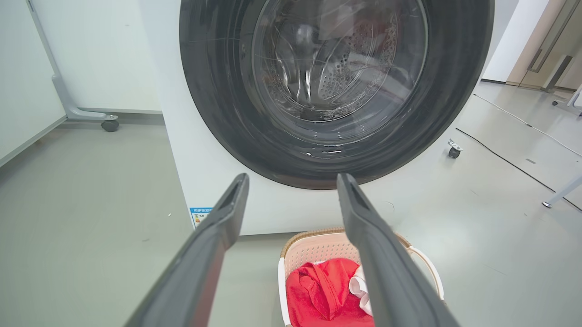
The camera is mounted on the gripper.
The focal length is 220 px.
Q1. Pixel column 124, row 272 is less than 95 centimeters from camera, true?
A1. yes

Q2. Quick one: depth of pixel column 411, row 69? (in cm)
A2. about 39 centimeters

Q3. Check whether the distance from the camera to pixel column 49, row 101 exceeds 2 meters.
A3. no

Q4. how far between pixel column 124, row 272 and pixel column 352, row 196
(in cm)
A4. about 62 centimeters

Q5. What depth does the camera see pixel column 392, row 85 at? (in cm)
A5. about 42 centimeters

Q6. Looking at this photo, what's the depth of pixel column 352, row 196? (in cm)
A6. about 10 centimeters

